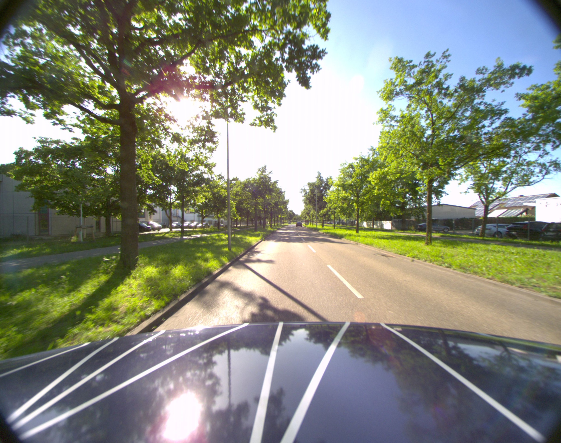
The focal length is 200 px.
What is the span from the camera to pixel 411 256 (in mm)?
8042

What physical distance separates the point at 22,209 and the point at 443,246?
3905cm

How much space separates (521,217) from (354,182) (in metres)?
40.2

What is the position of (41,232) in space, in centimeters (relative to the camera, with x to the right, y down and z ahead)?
(-2678, 97, 2199)

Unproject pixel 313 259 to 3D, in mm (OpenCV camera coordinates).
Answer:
(1393, 1547, 8595)

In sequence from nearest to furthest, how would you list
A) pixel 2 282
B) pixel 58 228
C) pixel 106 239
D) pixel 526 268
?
pixel 2 282 < pixel 526 268 < pixel 106 239 < pixel 58 228

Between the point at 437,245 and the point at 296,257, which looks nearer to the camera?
the point at 296,257

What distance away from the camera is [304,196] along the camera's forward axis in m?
43.8

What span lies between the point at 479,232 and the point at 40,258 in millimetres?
33139

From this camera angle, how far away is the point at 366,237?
17.7 metres

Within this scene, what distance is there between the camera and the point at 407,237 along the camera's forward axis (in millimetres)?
17369

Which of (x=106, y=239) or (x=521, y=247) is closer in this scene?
(x=521, y=247)

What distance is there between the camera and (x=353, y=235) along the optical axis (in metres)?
19.3

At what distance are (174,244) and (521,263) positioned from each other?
16.5 m

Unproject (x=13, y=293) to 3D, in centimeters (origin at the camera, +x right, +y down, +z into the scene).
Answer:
(-578, 150, 425)

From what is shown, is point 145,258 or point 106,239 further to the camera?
point 106,239

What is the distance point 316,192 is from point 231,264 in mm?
33995

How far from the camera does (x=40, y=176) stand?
15475mm

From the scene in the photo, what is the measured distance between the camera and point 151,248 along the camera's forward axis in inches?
430

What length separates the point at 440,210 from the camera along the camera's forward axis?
40.5m

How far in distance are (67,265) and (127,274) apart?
3173mm

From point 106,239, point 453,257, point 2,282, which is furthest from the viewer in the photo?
point 106,239

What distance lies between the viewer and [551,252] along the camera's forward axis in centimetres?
897
